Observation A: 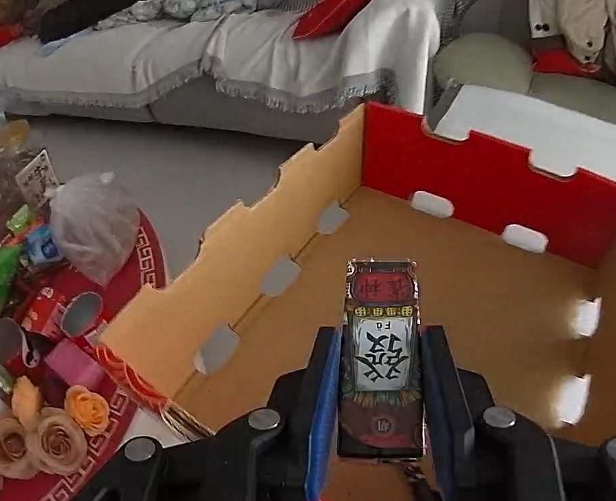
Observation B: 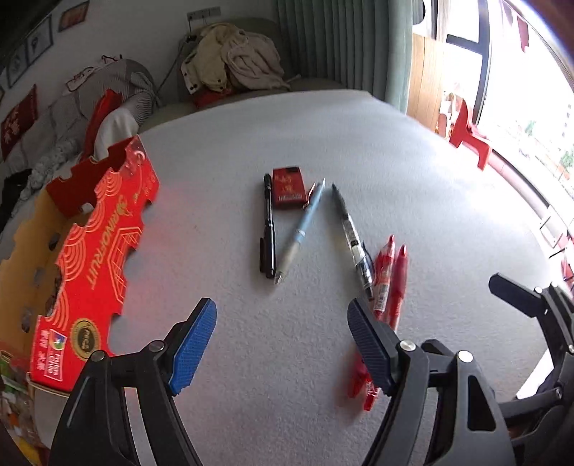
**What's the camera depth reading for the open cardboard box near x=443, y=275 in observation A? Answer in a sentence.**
The depth of the open cardboard box near x=443, y=275 in observation A is 12.0 inches.

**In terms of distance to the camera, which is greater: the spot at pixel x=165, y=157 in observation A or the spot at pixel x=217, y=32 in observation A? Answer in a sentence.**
Between the spot at pixel x=165, y=157 in observation A and the spot at pixel x=217, y=32 in observation A, the more distant from the lens is the spot at pixel x=165, y=157 in observation A.

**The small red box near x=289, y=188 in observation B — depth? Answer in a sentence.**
The range from the camera to the small red box near x=289, y=188 in observation B is 9.1 inches.

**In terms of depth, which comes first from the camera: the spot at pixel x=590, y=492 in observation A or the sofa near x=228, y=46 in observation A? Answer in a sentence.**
Of the spot at pixel x=590, y=492 in observation A and the sofa near x=228, y=46 in observation A, the shallower in depth is the spot at pixel x=590, y=492 in observation A.

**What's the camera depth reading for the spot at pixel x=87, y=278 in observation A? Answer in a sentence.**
The depth of the spot at pixel x=87, y=278 in observation A is 21.5 inches.

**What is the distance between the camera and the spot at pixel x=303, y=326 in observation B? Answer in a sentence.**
The distance from the camera to the spot at pixel x=303, y=326 in observation B is 6.0 inches.

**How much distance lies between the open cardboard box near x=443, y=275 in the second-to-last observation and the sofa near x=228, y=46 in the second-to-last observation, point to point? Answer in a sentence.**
The sofa near x=228, y=46 in the second-to-last observation lies at a distance from the open cardboard box near x=443, y=275 in the second-to-last observation of about 41.2 inches.

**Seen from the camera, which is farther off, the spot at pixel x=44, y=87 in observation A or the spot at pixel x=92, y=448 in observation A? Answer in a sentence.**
Ranking the spot at pixel x=44, y=87 in observation A and the spot at pixel x=92, y=448 in observation A by depth, the farther comes out as the spot at pixel x=44, y=87 in observation A.

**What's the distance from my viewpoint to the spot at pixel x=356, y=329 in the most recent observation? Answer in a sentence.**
The spot at pixel x=356, y=329 in the most recent observation appears at a camera distance of 3.9 inches.

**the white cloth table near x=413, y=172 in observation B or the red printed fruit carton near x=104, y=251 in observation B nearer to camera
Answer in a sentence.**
Depth-wise, of the white cloth table near x=413, y=172 in observation B and the red printed fruit carton near x=104, y=251 in observation B, the nearer is the red printed fruit carton.

